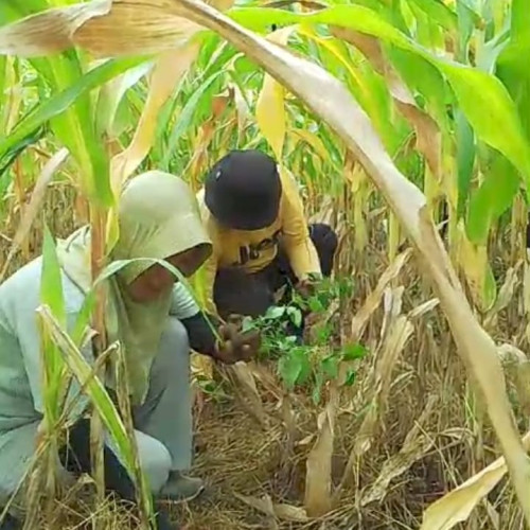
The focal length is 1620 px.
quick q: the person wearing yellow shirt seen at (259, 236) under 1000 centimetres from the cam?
Yep
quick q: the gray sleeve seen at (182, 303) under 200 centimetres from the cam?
Nope
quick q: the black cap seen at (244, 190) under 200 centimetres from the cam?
Nope
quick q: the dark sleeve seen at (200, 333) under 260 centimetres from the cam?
Nope
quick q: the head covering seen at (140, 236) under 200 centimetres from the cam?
Nope
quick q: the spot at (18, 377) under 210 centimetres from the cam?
Nope
